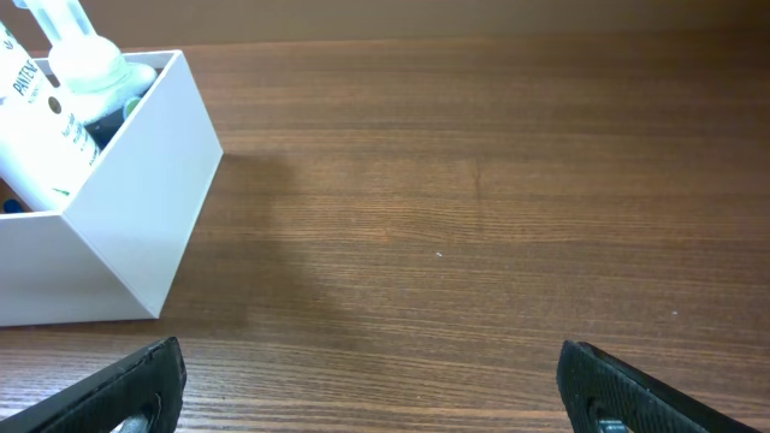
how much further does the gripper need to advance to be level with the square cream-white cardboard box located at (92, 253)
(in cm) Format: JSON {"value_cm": 10.2}
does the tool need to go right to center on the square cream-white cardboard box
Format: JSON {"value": false}
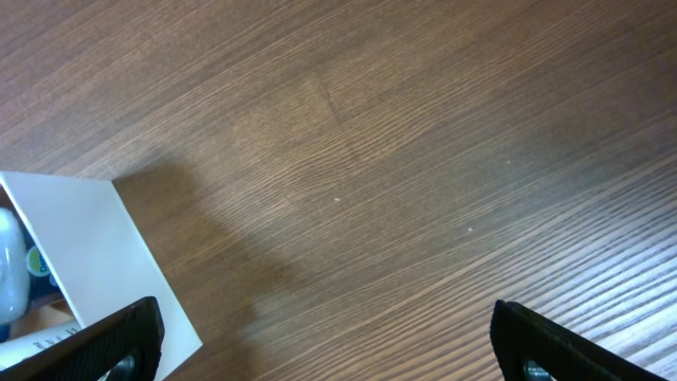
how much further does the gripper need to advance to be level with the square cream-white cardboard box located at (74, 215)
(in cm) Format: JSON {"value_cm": 16.7}
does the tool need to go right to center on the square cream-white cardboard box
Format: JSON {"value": false}
